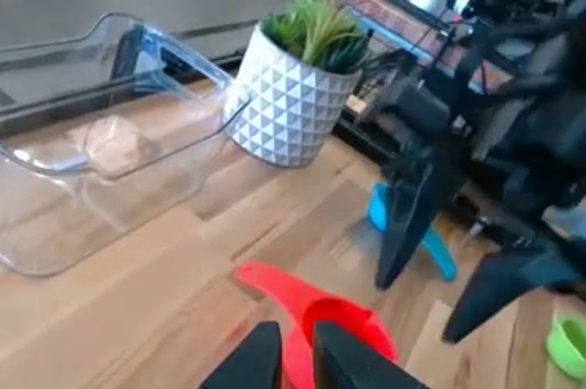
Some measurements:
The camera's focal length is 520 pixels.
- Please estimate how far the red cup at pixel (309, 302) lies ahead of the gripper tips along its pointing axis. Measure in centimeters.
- 26.0 centimeters
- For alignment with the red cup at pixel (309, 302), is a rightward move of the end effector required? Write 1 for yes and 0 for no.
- 1
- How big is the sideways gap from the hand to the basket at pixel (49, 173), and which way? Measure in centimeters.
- Left 13.2 centimeters
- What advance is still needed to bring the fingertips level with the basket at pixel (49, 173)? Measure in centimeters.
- 20.4 centimeters
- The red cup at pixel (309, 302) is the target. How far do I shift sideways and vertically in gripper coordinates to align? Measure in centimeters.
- Right 3.0 centimeters, down 11.1 centimeters
